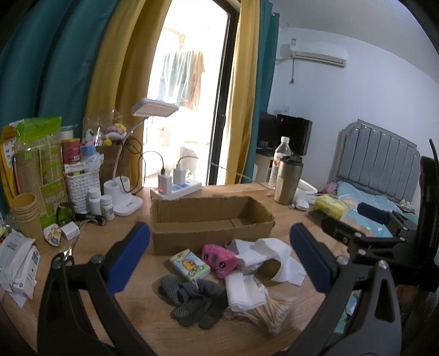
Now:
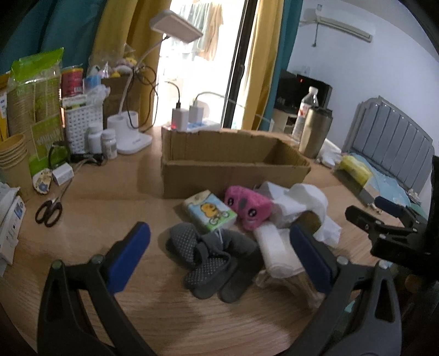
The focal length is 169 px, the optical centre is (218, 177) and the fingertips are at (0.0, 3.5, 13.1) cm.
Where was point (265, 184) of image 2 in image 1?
[233, 241]
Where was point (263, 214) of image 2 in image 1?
[231, 265]
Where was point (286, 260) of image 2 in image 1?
[244, 298]
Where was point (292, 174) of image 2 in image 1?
[257, 230]
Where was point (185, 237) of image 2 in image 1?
[171, 285]
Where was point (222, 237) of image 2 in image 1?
[198, 284]
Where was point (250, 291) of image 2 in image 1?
[221, 321]
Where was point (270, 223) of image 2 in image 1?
[238, 272]
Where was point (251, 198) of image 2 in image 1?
[221, 254]
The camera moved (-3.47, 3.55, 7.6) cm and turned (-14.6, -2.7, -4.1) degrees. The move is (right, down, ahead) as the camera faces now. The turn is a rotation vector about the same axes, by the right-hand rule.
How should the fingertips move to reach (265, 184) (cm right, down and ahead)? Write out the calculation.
In image 1: (233, 241)
Lens distortion: small
Corrected for the turn = (233, 241) rotated by (14.6, 2.7, 4.1) degrees = (237, 197)
Shift in x = 237 - 265 = -28 px
Pixels from centre = 237 - 218 = 19 px
Depth = (focal length × move right - pixels from centre × move ahead) / shift = (169 × (-3.47) - 19 × 7.6) / (-28) = (-586.43 - 144.4) / (-28) = -730.83 / (-28) = 26.1 cm
Right of the camera ≈ 7.5 cm
Down from the camera ≈ 1.1 cm
Offset = (right, down, depth) - fingertips = (7.5, 1.1, 26.1) - (0.0, 3.5, 13.1) = (7.5, -2.4, 13.0) cm
Would closing now pinch that exact spot? no
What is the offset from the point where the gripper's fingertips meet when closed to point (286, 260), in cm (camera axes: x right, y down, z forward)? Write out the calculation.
In image 1: (244, 298)
Lens distortion: too large to triangulate
Depth ≈ 14.7 cm
Right of the camera ≈ 6.9 cm
Down from the camera ≈ 8.6 cm
Offset = (right, down, depth) - fingertips = (6.9, 8.6, 14.7) - (0.0, 3.5, 13.1) = (6.9, 5.1, 1.6) cm
Would closing now pinch that exact spot? no
